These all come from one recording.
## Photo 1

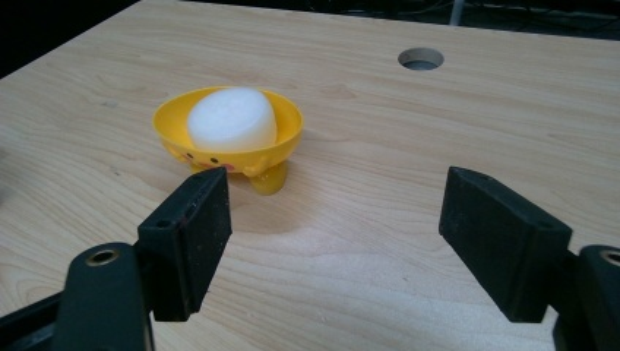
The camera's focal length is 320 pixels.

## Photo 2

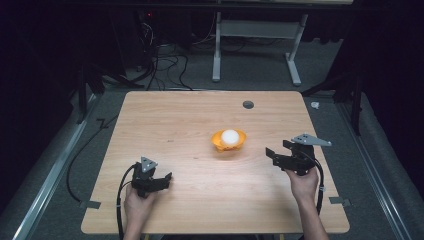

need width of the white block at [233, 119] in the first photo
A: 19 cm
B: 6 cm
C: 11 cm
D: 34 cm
B
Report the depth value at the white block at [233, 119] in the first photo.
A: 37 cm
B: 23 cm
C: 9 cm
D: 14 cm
B
